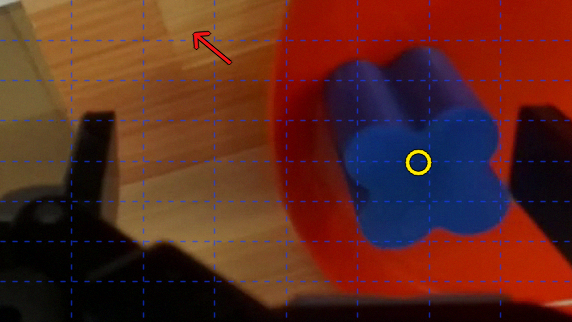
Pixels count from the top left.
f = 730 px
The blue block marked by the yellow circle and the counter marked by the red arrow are 71 millimeters apart.
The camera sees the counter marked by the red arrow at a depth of 209 millimeters.
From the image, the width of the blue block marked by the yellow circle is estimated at 37 millimeters.
